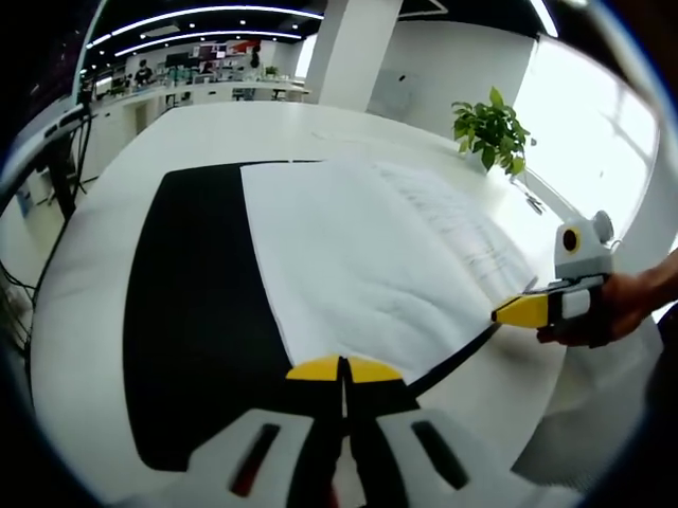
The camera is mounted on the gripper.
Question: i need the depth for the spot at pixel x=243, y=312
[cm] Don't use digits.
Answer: thirteen centimetres

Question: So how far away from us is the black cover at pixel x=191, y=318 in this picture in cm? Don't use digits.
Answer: eleven centimetres

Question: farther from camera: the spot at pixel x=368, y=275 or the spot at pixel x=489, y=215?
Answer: the spot at pixel x=489, y=215

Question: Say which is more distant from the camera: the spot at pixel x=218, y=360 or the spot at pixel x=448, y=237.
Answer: the spot at pixel x=448, y=237

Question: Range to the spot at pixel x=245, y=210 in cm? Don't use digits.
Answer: twenty centimetres

